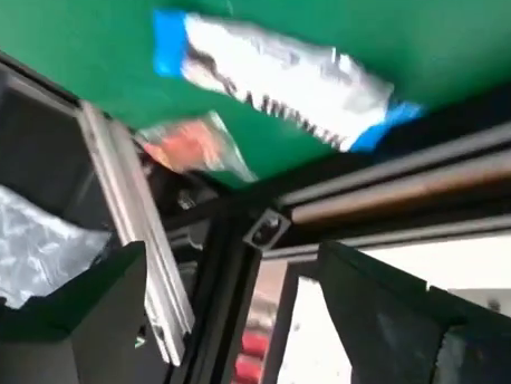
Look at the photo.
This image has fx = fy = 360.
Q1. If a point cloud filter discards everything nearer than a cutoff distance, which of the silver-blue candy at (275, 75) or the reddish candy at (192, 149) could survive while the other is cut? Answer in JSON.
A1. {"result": "the reddish candy"}

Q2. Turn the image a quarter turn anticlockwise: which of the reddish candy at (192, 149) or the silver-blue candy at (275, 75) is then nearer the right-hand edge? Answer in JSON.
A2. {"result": "the reddish candy"}

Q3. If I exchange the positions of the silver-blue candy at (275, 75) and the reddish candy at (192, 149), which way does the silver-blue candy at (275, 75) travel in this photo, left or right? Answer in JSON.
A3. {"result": "left"}

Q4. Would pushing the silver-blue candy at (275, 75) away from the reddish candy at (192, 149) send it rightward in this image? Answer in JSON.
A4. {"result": "yes"}

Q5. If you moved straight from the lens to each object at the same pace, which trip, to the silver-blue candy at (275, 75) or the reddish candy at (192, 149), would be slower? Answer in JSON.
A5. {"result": "the reddish candy"}

